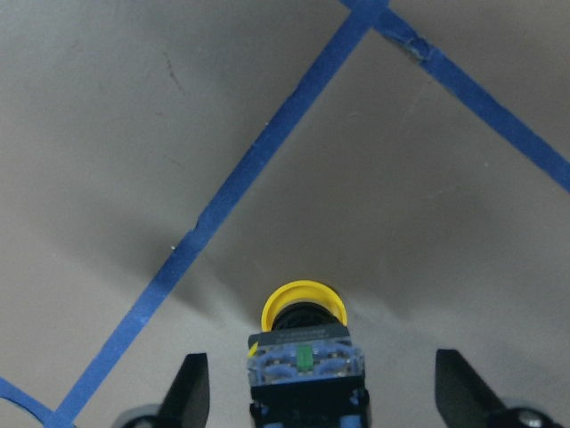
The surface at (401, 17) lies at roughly 17.2 cm from the camera.
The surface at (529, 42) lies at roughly 17.3 cm from the camera.
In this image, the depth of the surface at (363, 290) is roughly 19.1 cm.
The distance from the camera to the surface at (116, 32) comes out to 17.3 cm.
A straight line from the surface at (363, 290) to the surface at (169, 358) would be 9.8 cm long.
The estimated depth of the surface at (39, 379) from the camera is 19.9 cm.
